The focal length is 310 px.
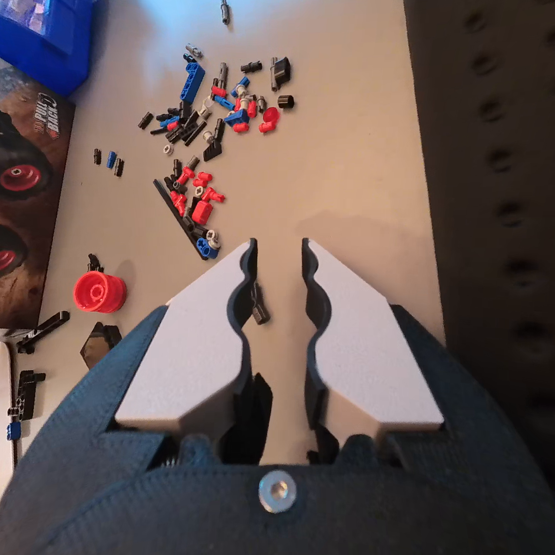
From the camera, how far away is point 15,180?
0.311 m

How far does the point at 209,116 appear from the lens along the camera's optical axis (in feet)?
0.819

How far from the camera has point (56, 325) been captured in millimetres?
302

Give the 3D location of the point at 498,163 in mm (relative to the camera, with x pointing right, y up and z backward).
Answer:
(89, 46, -124)

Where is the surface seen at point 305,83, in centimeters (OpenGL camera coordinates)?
(1.9, 13.0, -20.6)

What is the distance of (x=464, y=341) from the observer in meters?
0.121

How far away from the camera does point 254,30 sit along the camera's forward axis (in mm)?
242

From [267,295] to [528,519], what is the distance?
0.151m

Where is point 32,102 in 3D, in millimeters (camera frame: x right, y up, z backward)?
(-260, 187, -331)

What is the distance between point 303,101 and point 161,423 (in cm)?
20.6

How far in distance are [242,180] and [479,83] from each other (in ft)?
0.468

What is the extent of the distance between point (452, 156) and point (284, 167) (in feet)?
0.330

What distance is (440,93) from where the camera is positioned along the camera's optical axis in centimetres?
14.2

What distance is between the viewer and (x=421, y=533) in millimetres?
45

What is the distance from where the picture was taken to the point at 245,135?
22.6 cm

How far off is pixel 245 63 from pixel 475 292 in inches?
9.15

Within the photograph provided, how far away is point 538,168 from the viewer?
116 millimetres
